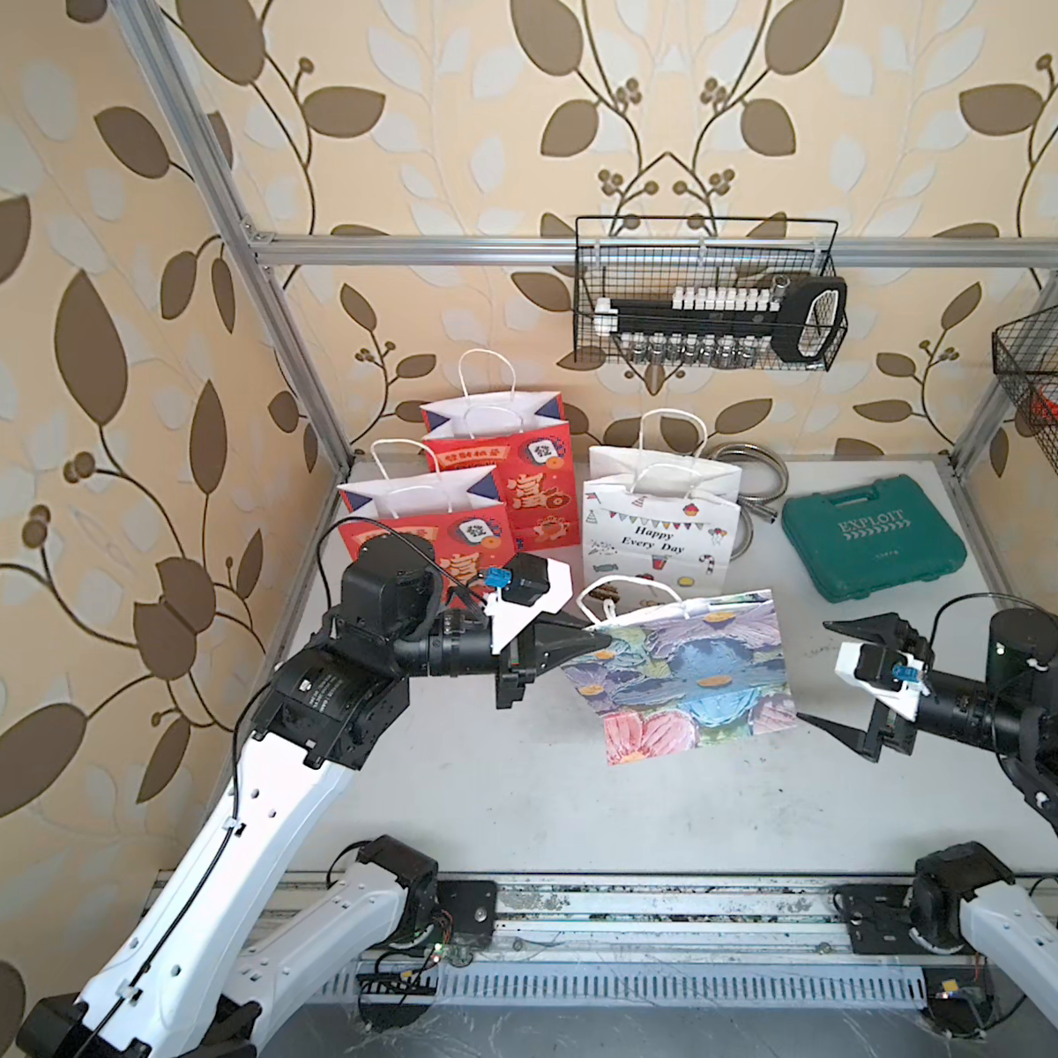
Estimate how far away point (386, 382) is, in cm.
113.3
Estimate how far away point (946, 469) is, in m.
1.24
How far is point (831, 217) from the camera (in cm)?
90.0
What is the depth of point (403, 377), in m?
1.12
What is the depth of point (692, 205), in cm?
89.6
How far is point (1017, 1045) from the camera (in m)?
0.69
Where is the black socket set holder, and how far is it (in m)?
(793, 319), 0.849 m
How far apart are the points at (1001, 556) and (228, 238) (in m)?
1.33
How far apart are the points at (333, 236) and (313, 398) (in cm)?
31.0
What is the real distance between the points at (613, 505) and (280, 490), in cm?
58.6
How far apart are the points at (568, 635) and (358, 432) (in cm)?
86.0
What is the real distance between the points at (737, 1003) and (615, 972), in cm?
13.5
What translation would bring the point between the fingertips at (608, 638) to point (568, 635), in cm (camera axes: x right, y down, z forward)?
-3.4, -0.9, -3.1
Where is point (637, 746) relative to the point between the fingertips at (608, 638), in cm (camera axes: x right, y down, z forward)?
3.1, 13.7, 11.6
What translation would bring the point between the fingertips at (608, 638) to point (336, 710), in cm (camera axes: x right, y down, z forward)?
-18.9, 2.6, -13.3
